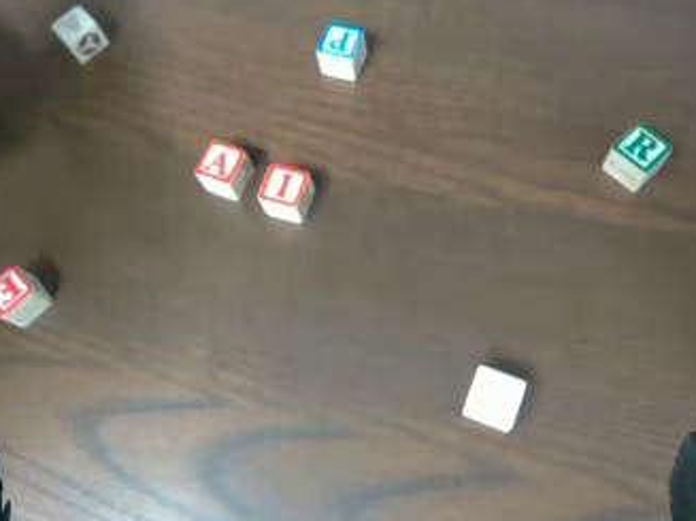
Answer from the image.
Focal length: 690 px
(1) If this photo were flipped horizontally, left to right, would the green-white block at pixel 641,152 be on the right or left side of the pale block at pixel 226,169?
Solution: Left
(2) Picture this frame reflected across its vertical center line. On which side of the green-white block at pixel 641,152, left or right, does the pale block at pixel 226,169 land?
Solution: Right
